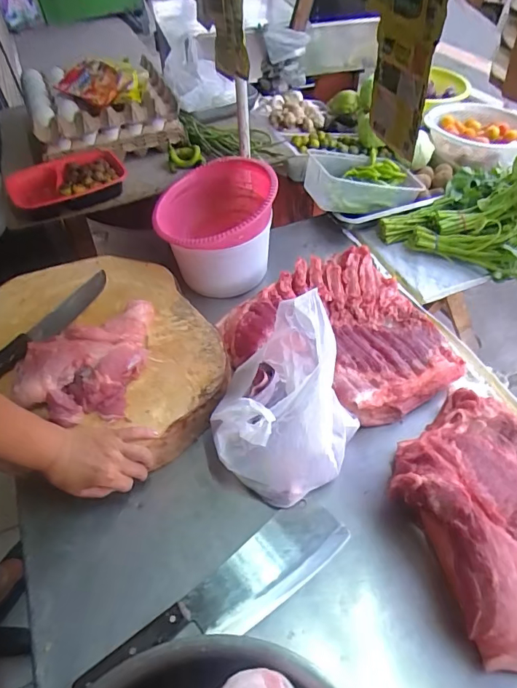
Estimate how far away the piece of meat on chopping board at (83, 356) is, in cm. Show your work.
Edge pixels: (11, 394), (147, 340)
Physical span ~ 22.2 cm
Span in pixels = sqrt((147 - 11)**2 + (394 - 340)**2) = 146 px
Focal length ~ 450 px
Depth = focal length * physical span / span in pixels = 450 * 22.2 / 146 = 68.4 cm
